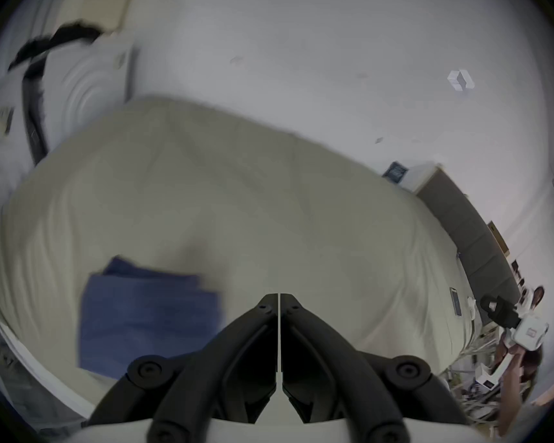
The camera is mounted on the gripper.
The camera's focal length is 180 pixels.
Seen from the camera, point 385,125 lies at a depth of 943 millimetres.
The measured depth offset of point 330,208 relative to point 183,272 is 318 millimetres.
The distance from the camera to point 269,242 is 407 millimetres.
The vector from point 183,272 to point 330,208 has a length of 488 millimetres.
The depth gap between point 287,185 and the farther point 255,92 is 232 millimetres.
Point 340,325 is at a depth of 326 millimetres.
